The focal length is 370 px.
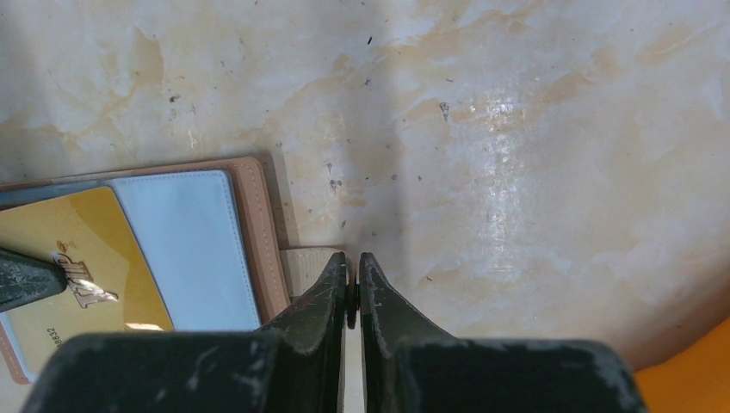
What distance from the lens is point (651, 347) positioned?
15.9 centimetres

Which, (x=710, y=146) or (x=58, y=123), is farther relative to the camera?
(x=58, y=123)

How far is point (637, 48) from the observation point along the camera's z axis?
12.8cm

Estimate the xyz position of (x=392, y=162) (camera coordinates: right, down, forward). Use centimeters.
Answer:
(1.1, -1.9, 14.8)

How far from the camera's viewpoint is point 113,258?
16.2 cm

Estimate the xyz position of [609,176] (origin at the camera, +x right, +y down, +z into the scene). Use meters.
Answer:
(0.093, -0.012, 0.141)

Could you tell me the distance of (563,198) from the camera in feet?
0.476

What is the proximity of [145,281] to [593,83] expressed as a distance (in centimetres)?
20.0

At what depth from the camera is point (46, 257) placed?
161 millimetres

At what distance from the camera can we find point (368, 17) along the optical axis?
134mm

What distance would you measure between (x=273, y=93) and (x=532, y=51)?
0.097 meters

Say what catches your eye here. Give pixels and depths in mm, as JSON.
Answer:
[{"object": "card holder", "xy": [258, 249], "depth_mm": 157}]

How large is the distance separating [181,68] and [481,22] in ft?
0.379

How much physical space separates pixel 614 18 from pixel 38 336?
0.286 meters

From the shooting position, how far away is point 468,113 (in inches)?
5.51

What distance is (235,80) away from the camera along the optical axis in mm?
145
